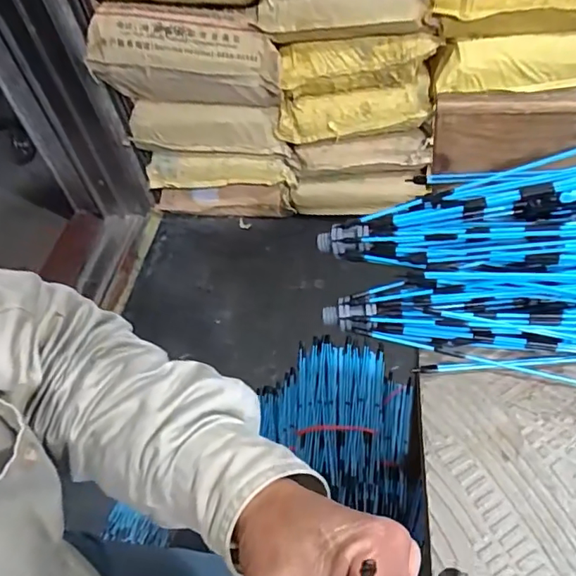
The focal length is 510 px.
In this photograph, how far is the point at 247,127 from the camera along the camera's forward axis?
4.634ft

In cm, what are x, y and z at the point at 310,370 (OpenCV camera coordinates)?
(4.0, 13.6, 82.1)

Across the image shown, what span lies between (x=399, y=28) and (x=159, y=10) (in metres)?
0.544

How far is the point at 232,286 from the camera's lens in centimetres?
144.8

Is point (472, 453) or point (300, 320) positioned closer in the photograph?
point (472, 453)

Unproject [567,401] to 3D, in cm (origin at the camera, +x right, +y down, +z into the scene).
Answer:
(18.2, 7.4, 30.5)

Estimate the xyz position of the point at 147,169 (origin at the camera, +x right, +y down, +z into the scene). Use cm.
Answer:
(-37.9, -32.4, 151.4)

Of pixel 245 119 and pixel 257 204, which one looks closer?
pixel 245 119

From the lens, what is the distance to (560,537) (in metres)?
0.254

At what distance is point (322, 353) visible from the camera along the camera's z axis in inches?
32.18

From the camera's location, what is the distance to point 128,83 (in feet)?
4.462

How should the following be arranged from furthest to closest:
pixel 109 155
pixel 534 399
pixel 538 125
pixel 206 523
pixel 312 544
1. pixel 109 155
2. pixel 538 125
3. pixel 534 399
4. pixel 206 523
5. pixel 312 544

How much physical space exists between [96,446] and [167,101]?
4.080ft

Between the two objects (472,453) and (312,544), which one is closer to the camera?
(312,544)

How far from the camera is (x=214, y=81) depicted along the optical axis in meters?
1.340

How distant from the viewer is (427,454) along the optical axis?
0.296m

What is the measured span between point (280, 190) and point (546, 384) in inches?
49.67

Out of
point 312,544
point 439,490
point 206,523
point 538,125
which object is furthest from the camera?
point 538,125

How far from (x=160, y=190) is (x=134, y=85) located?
0.995 ft

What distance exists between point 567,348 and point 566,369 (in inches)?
0.57

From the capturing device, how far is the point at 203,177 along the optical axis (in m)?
1.500

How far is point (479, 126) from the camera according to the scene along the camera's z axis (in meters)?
0.380

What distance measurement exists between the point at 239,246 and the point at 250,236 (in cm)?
5.2
